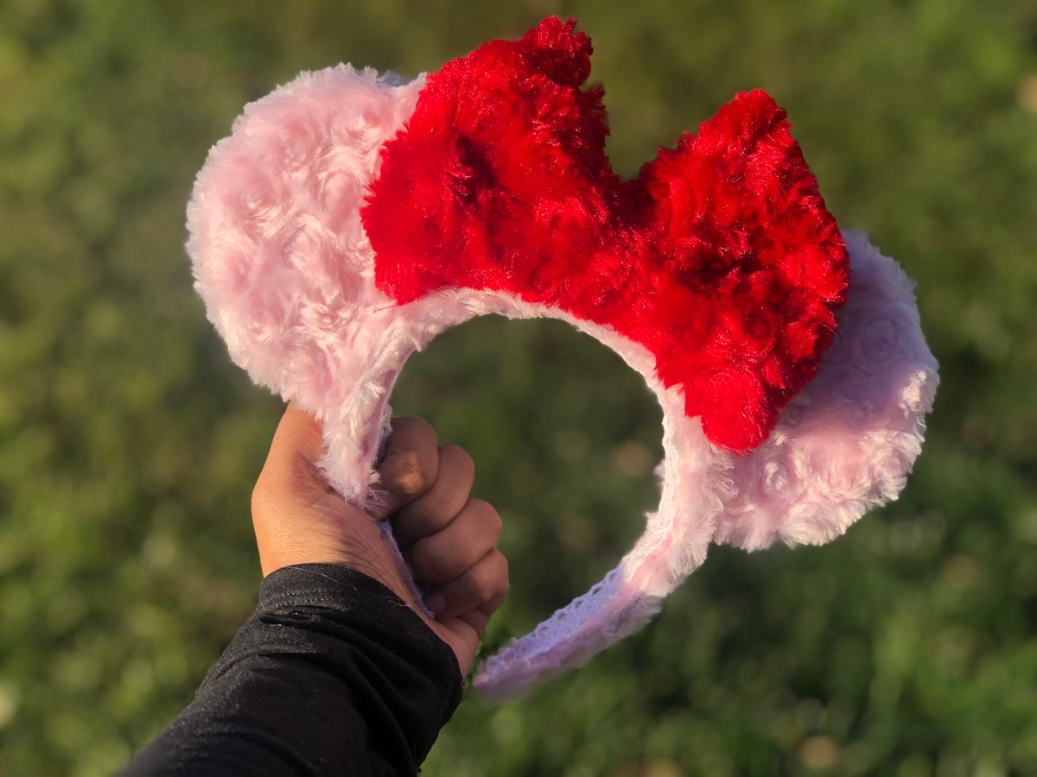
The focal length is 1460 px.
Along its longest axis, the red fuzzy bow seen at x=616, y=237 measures 15.5 cm.
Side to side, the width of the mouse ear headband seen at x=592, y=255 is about 25.5 cm.
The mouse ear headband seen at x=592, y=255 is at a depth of 47.8 cm.
